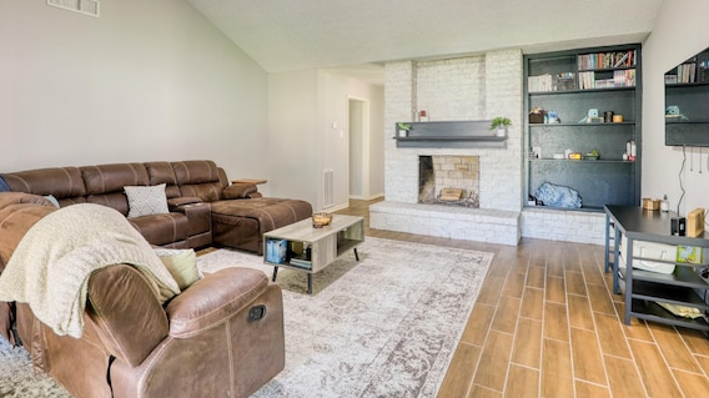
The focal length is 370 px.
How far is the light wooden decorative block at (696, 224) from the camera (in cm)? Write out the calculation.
Endpoints: (696, 207), (696, 237)
Physical size ~ 18.9 cm
Size in the image = 237 - 207 = 30 px
Depth = focal length * physical size / size in the image = 370 * 18.9 / 30 = 233.1 cm
